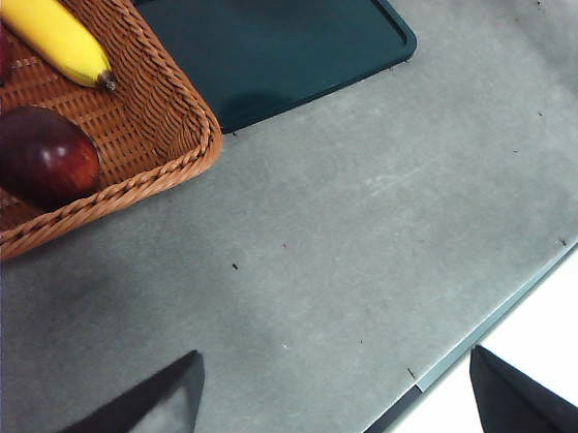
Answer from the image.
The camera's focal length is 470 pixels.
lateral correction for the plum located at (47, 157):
left
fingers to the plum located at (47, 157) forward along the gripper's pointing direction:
17.6 cm
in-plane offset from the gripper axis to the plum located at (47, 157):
17.4 cm left, 2.4 cm up
